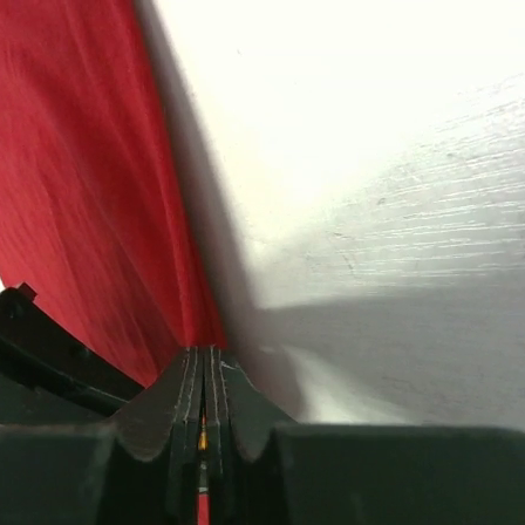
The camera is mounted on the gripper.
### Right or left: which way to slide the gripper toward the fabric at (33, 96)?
left

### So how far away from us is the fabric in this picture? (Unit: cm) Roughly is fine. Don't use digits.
twenty-three centimetres

